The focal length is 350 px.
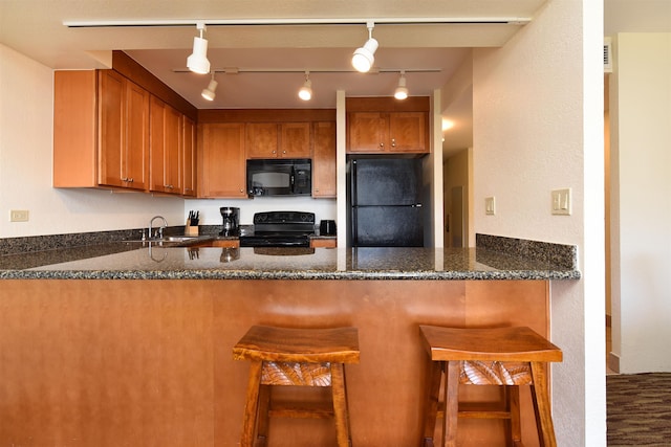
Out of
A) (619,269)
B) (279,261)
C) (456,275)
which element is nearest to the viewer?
(456,275)

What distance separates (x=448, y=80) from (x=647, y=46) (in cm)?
133

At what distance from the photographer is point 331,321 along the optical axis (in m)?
1.43

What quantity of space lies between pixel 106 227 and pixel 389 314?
2382mm

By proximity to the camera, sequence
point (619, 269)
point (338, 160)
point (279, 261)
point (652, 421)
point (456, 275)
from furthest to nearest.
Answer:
point (338, 160)
point (619, 269)
point (652, 421)
point (279, 261)
point (456, 275)

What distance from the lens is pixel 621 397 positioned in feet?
6.97

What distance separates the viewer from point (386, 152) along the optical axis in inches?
138

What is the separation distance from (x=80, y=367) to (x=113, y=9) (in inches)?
59.7

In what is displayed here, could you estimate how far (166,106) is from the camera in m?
3.13

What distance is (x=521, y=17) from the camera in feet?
5.12

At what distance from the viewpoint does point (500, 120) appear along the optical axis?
1.85 meters

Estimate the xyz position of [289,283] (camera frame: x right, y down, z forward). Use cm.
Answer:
(-19, 24, 144)

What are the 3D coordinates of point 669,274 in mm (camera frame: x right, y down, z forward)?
(2305, 355, 2424)

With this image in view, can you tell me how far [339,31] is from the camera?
66.6 inches

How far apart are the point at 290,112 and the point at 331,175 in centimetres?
81

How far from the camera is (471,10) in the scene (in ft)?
5.01

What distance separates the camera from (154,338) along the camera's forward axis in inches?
56.8

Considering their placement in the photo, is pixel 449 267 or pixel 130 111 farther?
pixel 130 111

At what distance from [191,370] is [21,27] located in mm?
1785

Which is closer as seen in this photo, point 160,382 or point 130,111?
point 160,382

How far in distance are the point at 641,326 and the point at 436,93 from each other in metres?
2.42

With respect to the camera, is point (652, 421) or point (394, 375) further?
point (652, 421)

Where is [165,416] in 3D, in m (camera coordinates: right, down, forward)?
(-0.70, 0.80, 1.45)
